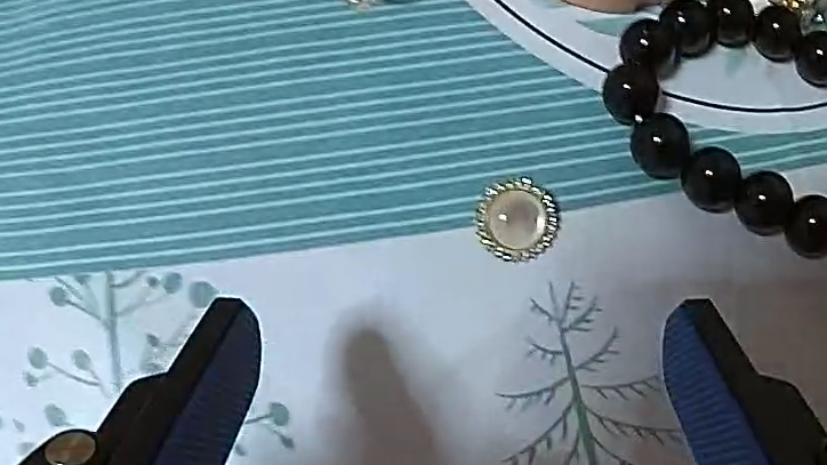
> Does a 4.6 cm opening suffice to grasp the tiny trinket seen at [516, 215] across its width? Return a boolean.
true
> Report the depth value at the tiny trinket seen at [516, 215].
16.7 cm
